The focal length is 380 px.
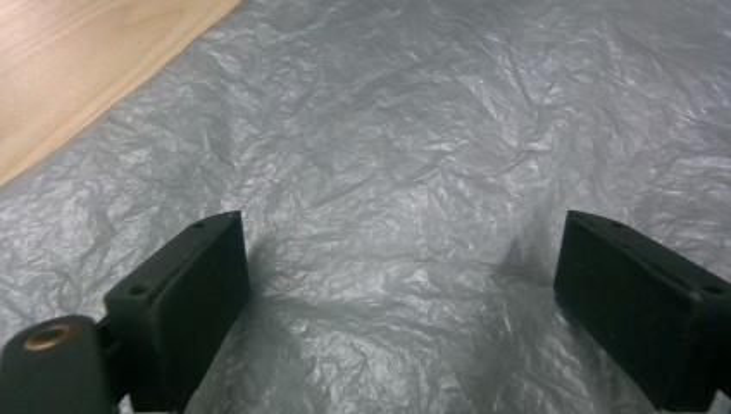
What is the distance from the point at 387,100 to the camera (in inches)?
5.25

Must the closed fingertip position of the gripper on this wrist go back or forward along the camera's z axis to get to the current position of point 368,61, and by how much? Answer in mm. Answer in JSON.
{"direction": "forward", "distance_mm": 28}

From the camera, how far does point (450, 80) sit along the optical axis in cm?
13.8

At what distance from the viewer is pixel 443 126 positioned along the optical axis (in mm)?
128

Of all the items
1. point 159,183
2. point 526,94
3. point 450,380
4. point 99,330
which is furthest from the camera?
point 526,94

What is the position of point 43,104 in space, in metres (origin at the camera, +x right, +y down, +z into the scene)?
(-0.113, -0.036, 0.130)

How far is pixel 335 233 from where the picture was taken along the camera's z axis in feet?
0.356

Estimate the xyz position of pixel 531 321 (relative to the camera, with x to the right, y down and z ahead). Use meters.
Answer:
(0.044, 0.030, 0.098)

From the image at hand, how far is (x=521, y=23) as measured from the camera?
0.156 m

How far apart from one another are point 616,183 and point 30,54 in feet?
0.708

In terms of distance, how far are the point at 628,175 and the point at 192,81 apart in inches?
6.05

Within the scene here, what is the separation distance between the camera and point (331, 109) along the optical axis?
0.428 feet

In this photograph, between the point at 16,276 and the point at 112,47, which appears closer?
the point at 16,276

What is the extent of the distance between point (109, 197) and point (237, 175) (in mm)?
39

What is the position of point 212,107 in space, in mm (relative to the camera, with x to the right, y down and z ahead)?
(-54, -35, 130)

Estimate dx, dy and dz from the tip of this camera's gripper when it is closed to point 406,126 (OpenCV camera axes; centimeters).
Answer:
(0.4, -3.5, 1.4)

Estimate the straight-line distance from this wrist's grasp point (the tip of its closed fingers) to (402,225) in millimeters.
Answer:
4

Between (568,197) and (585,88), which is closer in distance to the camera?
(568,197)

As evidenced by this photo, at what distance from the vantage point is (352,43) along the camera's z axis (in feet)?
0.480

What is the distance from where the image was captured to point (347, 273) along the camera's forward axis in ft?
0.339

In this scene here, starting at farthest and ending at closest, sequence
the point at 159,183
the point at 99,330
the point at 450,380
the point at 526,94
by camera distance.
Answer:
the point at 526,94, the point at 159,183, the point at 450,380, the point at 99,330

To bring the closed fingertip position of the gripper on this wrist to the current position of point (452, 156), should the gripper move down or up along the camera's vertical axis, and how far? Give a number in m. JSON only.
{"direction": "up", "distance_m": 0.024}

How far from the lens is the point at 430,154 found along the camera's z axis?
0.123 metres

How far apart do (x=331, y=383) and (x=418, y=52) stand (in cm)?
12.0

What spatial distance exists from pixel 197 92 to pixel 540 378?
5.52 inches

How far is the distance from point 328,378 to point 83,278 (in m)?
0.072
